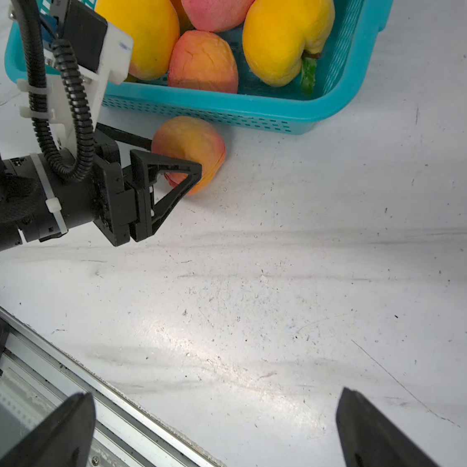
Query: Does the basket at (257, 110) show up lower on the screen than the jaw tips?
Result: no
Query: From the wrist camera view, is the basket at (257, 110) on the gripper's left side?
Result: no
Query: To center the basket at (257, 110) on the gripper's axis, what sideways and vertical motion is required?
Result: 2.9 centimetres to the right / 8.2 centimetres up
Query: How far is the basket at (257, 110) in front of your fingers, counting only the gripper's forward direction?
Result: around 15.9 centimetres
